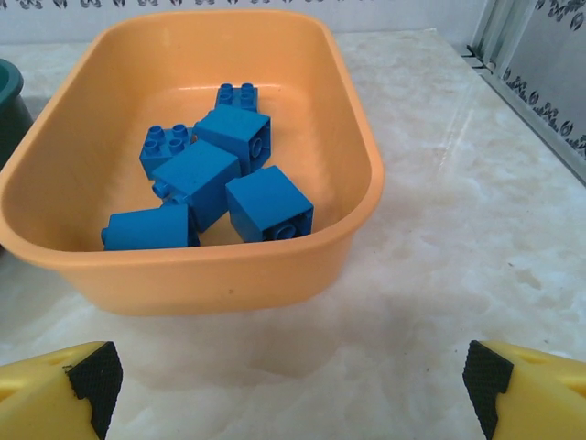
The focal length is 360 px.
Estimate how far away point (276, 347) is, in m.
0.170
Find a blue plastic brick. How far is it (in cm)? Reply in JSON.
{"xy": [269, 210], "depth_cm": 18.2}
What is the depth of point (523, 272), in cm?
20.0
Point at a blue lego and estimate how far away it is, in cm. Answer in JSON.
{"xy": [194, 179], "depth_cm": 19.6}
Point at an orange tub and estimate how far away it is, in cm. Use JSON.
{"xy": [153, 71], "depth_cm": 29.3}
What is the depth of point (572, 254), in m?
0.209
